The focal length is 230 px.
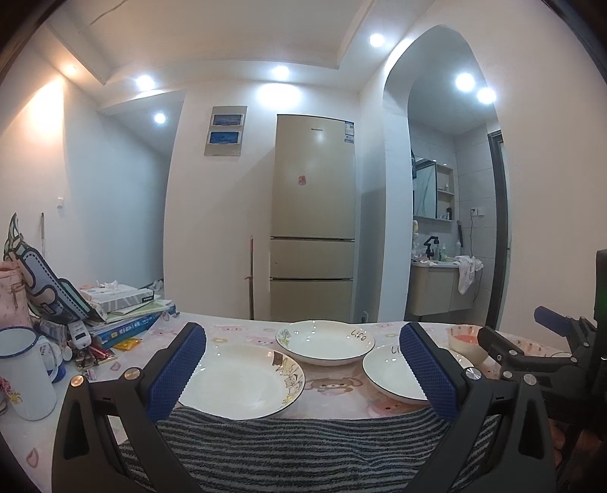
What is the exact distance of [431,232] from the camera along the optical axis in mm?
2055

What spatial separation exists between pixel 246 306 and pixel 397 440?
175.8 cm

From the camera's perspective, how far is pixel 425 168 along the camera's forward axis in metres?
2.031

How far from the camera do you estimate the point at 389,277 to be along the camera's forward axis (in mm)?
1561

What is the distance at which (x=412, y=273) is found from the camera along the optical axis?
1.674 metres

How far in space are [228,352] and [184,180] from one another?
1784 mm

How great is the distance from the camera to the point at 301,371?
315 millimetres

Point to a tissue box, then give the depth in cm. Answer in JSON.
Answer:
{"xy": [117, 296], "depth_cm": 42.4}

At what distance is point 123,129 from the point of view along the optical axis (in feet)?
6.873

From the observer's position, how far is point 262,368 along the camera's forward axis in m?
0.364

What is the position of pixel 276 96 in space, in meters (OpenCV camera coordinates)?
(-0.247, -1.463, 1.760)

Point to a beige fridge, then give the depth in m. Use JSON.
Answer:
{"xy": [313, 215], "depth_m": 1.377}

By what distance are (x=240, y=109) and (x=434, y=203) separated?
2052 millimetres

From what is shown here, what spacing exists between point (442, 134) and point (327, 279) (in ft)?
7.165

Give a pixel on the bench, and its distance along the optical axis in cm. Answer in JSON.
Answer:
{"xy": [234, 328], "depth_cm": 54.7}

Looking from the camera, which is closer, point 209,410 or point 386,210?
point 209,410

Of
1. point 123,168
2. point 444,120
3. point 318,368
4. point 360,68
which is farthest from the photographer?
point 123,168

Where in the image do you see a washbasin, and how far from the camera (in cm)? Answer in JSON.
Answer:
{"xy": [436, 288], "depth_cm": 161.9}

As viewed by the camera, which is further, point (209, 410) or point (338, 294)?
point (338, 294)

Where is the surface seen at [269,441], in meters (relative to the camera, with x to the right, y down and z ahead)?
(-0.030, 0.164, 0.156)

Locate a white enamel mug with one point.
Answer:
(22, 375)

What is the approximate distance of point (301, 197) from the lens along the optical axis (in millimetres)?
1360
